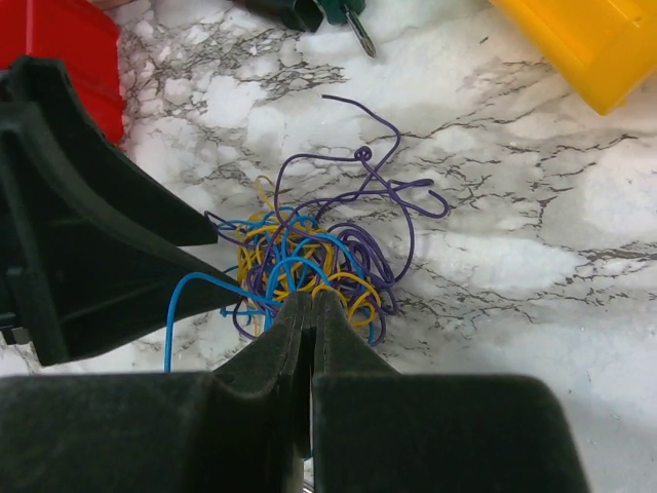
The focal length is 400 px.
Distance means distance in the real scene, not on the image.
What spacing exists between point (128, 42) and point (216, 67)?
0.15 meters

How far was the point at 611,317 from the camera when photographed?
0.16 m

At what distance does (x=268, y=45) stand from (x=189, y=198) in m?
0.12

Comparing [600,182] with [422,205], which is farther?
[422,205]

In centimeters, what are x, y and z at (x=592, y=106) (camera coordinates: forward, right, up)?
(14.1, 9.3, 5.0)

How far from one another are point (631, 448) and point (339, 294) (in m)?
0.13

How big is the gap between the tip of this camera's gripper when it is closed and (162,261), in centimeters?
7.4

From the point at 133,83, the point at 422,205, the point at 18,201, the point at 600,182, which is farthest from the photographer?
the point at 133,83

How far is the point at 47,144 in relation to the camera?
12.8 cm

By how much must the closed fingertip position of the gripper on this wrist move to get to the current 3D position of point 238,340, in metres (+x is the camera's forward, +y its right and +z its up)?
(0.103, -0.052, -0.038)

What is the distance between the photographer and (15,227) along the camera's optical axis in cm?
13.7

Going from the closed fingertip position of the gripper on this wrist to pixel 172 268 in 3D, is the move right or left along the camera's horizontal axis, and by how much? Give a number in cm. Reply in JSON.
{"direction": "left", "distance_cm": 6.5}

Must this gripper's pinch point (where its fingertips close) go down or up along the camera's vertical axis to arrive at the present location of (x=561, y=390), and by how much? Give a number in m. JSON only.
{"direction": "down", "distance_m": 0.037}

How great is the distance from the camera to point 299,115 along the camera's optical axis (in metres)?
0.26

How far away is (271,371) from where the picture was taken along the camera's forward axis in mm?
77

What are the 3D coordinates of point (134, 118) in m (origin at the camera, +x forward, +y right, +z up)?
(0.359, -0.176, 0.117)

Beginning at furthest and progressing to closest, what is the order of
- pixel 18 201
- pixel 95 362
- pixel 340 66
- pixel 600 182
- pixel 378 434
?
pixel 95 362 → pixel 340 66 → pixel 600 182 → pixel 18 201 → pixel 378 434

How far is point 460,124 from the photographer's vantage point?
0.20 meters

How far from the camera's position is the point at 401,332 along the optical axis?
198 mm

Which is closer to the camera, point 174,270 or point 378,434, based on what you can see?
point 378,434

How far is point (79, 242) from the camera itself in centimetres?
15.3

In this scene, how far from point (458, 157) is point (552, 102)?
47 mm

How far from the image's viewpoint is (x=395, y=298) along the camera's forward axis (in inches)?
7.99

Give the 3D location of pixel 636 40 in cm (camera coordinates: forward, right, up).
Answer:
(12.0, 9.2, 6.3)

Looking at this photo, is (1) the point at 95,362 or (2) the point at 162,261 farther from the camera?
(1) the point at 95,362

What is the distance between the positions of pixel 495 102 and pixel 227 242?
18.1 cm
